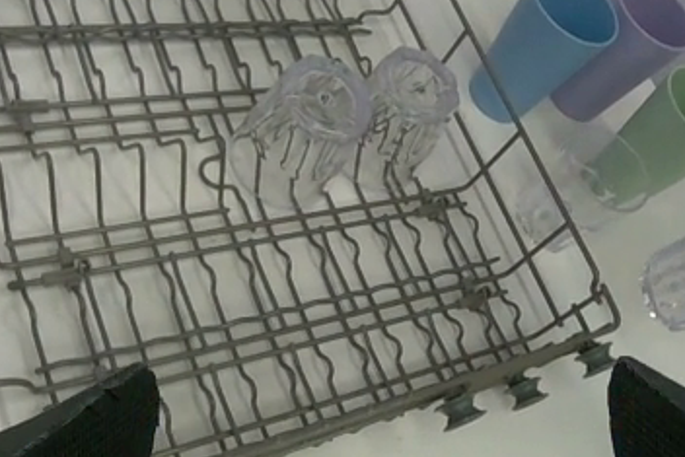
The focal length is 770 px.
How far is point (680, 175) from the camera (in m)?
0.682
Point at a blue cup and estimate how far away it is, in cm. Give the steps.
Position in the image: (582, 24)
Endpoints: (508, 18), (567, 77)
Span in pixels = sqrt((567 - 508)**2 + (77 - 18)**2) = 83 px
Real span ~ 7.1 cm
Depth = focal length * real span / span in pixels = 770 * 7.1 / 83 = 65.9 cm
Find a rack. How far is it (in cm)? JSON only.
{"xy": [69, 16], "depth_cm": 57.0}
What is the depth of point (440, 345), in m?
0.578
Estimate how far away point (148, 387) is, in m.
0.146
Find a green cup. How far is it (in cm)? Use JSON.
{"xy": [682, 146], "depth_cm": 64.4}
